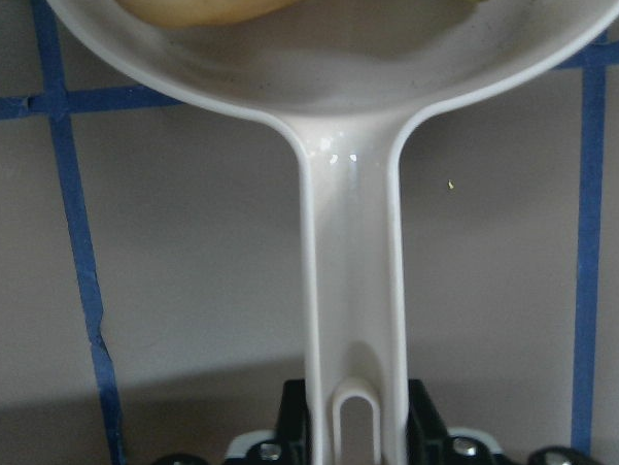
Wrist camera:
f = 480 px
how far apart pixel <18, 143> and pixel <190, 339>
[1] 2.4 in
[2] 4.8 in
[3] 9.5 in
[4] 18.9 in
[2] 4.8 in
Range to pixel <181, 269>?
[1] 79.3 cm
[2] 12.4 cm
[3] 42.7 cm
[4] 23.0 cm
[4] 23.0 cm
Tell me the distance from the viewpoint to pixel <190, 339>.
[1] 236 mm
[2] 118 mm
[1] 236 mm
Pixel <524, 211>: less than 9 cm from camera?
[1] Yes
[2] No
[2] No
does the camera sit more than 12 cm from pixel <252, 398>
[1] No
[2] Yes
[2] Yes
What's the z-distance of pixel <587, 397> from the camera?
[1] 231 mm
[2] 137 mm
[1] 231 mm
